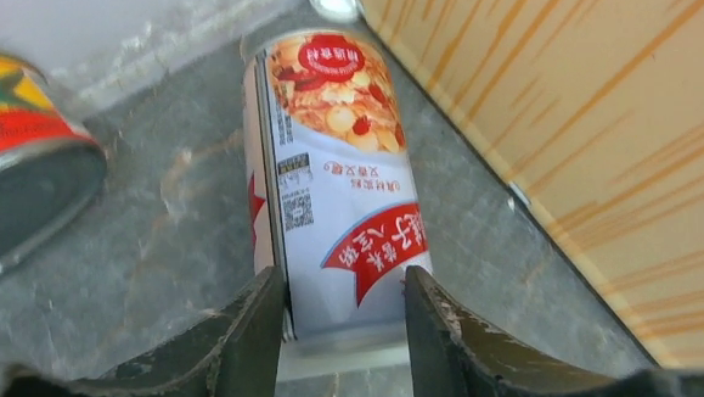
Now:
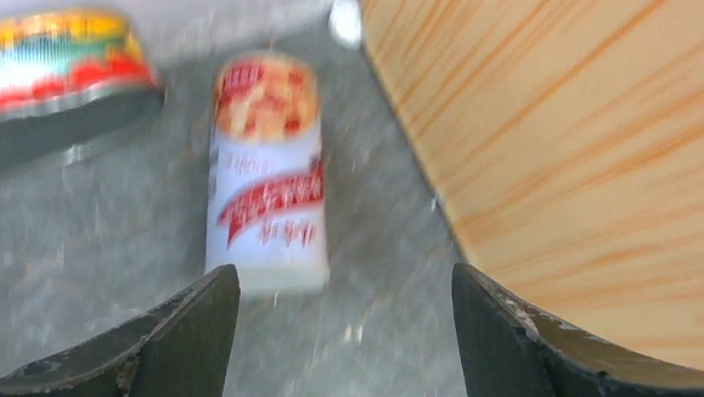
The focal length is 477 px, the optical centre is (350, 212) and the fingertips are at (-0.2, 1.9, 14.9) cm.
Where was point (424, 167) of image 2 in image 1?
[487, 158]
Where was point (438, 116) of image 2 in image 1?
[495, 84]
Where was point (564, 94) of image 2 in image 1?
out of view
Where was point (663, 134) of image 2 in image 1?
out of view
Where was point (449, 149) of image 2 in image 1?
[521, 127]
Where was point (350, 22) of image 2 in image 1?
out of view
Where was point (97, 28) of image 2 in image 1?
out of view
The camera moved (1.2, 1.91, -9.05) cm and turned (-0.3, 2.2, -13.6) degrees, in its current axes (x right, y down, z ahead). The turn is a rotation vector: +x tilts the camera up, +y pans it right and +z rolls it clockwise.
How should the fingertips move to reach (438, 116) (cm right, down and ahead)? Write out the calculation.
Same point in image 1: (495, 84)
Lens distortion: small
With the camera's turn undone = (495, 84) rotated by (0.3, -2.2, 13.6) degrees = (501, 118)
Disparity in x = 501 - 438 = 63 px
Pixels from centre = 501 - 350 = 151 px
Depth = (focal length * move right - pixels from centre * move ahead) / disparity = (477 * 1.2 - 151 * (-9.05)) / 63 = (572.4 - (-1366.55)) / 63 = 1938.95 / 63 = 30.8 cm
Right of the camera = (x - centre x) * depth / focal length = (438 - 350) * 30.8 / 477 = 5.7 cm
Down from the camera = (y - centre y) * depth / focal length = (116 - 212) * 30.8 / 477 = -6.2 cm
From the fingertips = (right, down, depth) - fingertips = (5.7, -6.2, 30.8) - (-0.2, 1.9, 14.9) = (5.9, -8.1, 15.9) cm
Between the fingers? no
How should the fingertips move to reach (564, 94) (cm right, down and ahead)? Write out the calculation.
Same point in image 1: out of view, so can't triangulate
Depth: about 21.1 cm
Right of the camera: about 9.6 cm
Down from the camera: about -5.3 cm
From the fingertips = (right, down, depth) - fingertips = (9.6, -5.3, 21.1) - (-0.2, 1.9, 14.9) = (9.8, -7.2, 6.2) cm
Between the fingers? no
